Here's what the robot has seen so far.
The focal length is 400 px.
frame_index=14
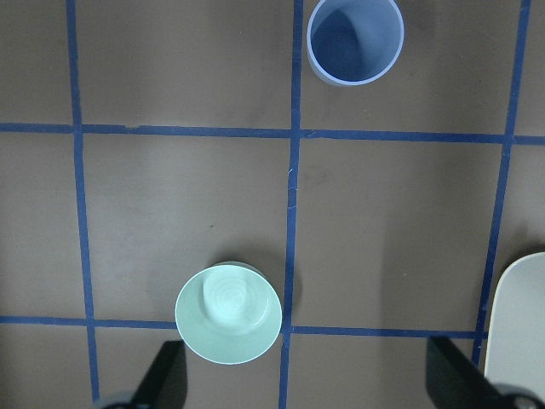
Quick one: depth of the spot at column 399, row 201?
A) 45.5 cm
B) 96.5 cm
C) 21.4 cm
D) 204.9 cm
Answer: A
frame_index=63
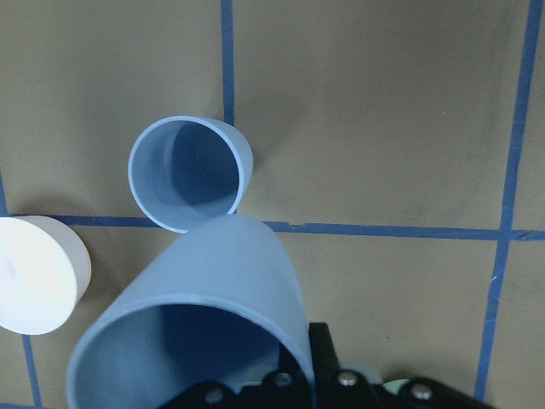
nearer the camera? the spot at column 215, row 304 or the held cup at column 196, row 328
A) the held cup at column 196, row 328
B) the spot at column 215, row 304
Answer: B
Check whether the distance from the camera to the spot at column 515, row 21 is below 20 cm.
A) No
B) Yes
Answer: A
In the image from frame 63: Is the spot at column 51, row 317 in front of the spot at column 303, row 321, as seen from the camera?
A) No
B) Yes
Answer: A
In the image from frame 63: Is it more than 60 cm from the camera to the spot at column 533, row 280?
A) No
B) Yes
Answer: A
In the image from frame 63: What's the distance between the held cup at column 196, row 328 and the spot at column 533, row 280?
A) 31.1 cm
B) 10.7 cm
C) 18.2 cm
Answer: A
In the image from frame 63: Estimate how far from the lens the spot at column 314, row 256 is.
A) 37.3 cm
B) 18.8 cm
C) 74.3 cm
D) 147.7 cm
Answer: A
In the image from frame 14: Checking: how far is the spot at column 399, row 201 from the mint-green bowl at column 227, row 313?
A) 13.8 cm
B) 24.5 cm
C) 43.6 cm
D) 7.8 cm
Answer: B
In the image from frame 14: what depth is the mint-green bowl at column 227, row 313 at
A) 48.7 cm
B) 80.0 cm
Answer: A
